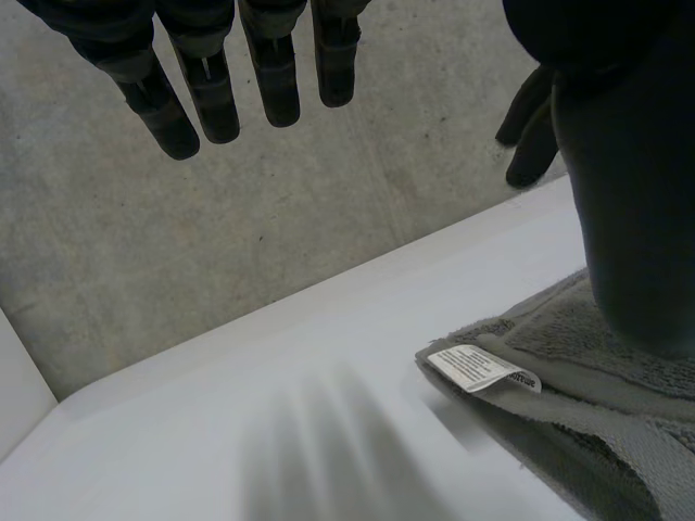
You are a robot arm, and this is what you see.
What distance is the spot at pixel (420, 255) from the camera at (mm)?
591
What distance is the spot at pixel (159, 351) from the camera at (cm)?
62.8
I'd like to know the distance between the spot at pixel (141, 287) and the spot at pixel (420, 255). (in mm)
401
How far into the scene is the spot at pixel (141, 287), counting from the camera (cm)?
61.2
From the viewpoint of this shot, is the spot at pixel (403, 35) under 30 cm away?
no
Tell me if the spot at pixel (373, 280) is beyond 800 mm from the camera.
no
